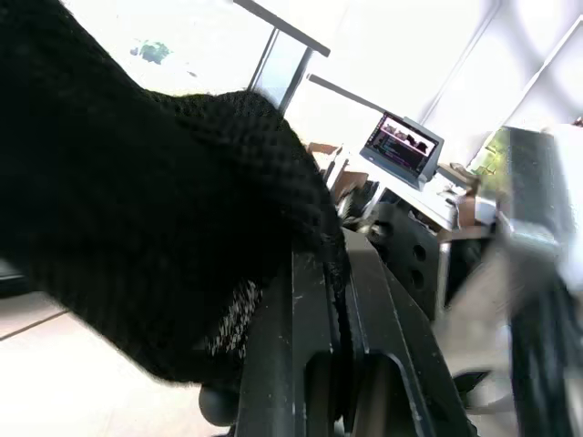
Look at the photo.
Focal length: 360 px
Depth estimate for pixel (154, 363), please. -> around 7.4 centimeters
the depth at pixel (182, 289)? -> around 7.5 centimeters
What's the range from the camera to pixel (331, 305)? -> around 6.5 centimeters
